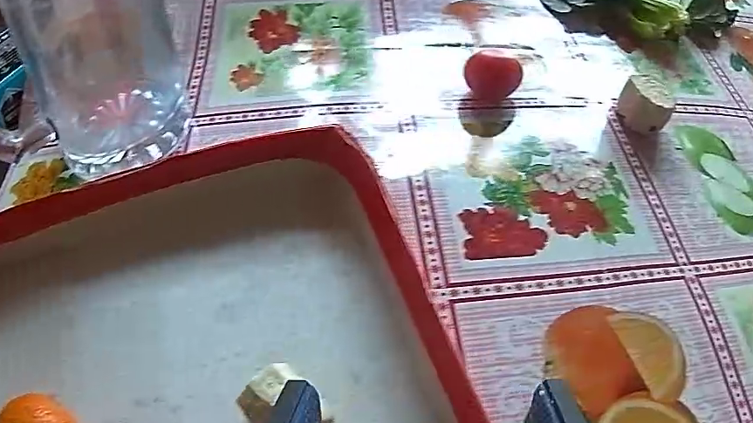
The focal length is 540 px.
Between the red-rimmed white tray located at [133, 297] and the red tomato located at [492, 69], the nearer to the camera turns out to be the red-rimmed white tray.
